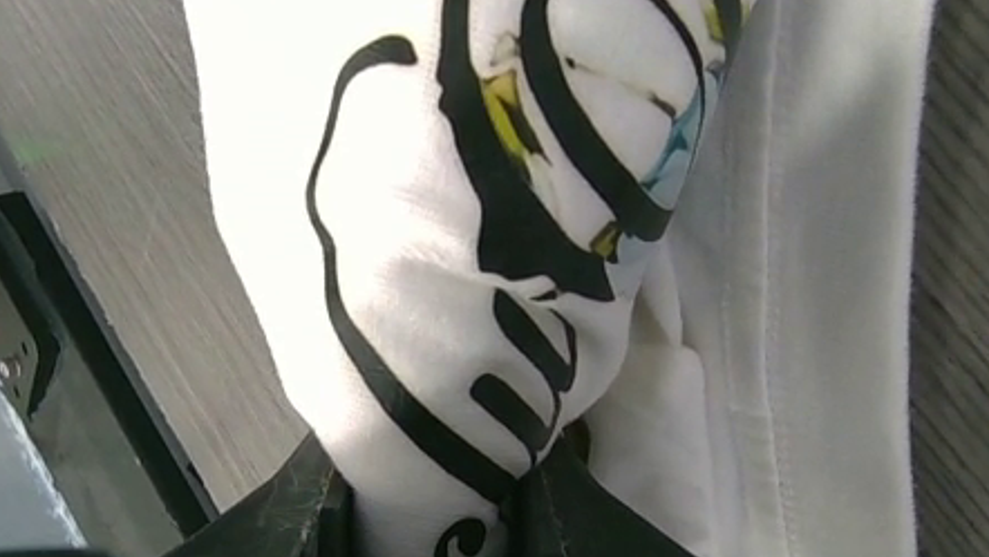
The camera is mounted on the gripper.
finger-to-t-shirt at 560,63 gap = 7.7 cm
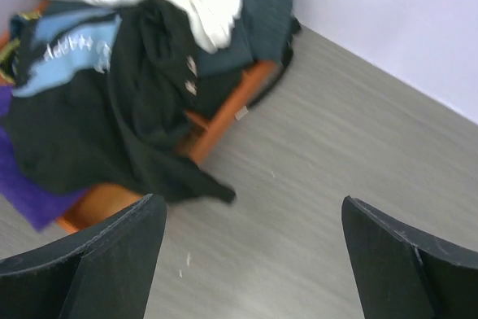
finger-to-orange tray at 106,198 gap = 28.4 cm
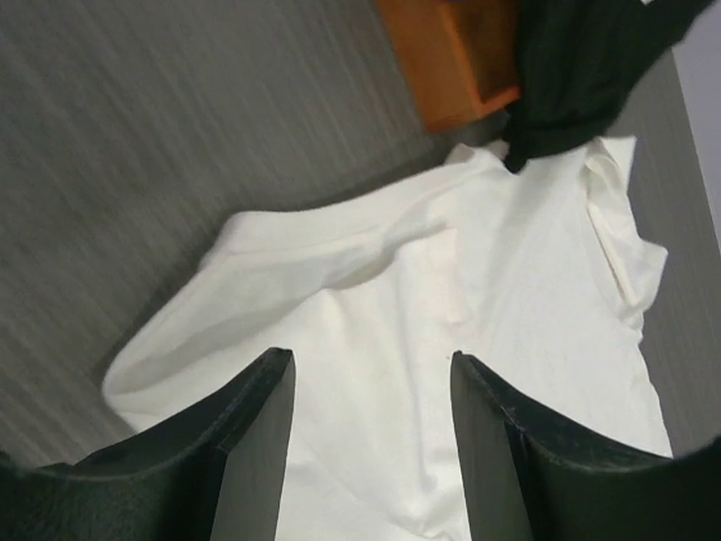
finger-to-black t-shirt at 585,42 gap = 28.7 cm
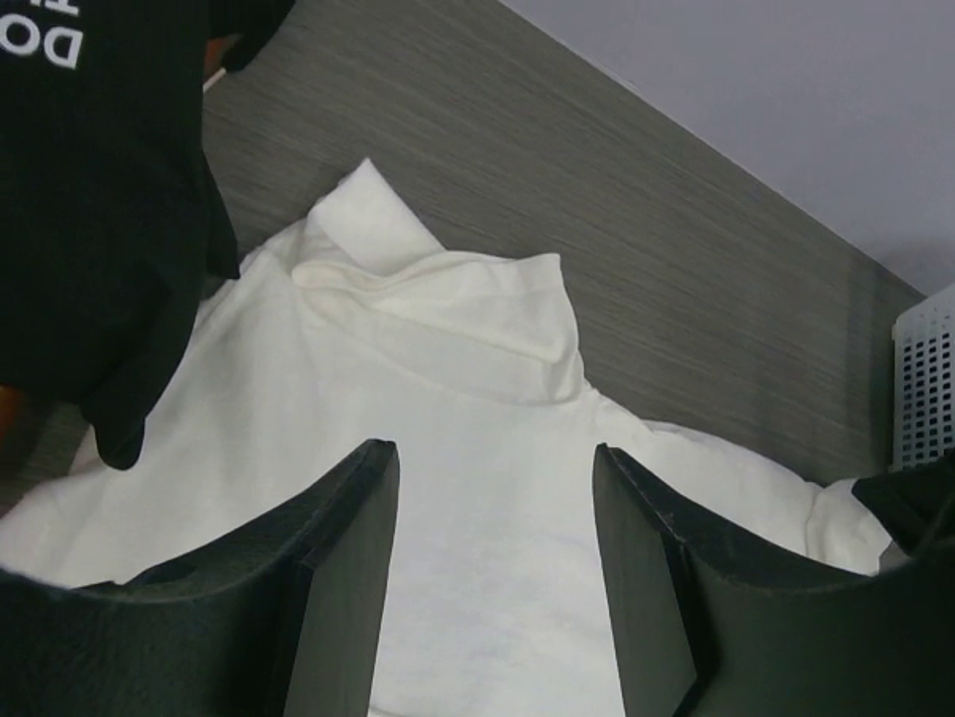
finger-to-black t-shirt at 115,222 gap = 17.0 cm
